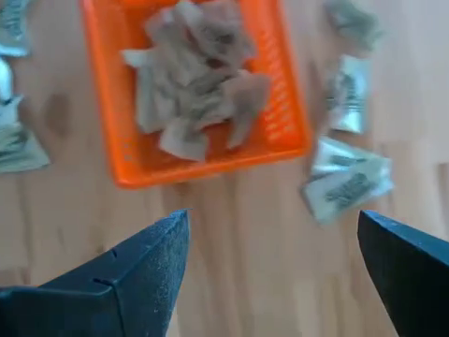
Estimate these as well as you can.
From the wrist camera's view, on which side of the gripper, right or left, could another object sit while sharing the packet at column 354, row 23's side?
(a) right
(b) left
a
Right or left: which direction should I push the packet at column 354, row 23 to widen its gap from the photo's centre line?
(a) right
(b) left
a
